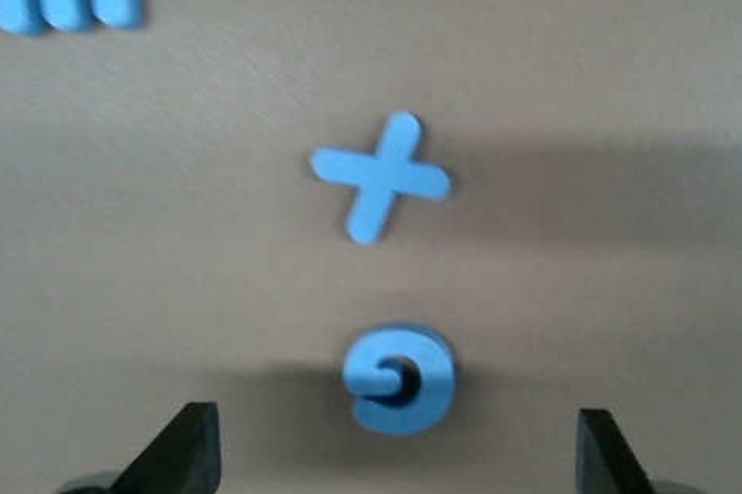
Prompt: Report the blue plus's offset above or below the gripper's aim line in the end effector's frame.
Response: up 70 mm

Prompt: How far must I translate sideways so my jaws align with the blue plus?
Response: left 4 mm

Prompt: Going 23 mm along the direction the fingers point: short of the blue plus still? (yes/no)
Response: no

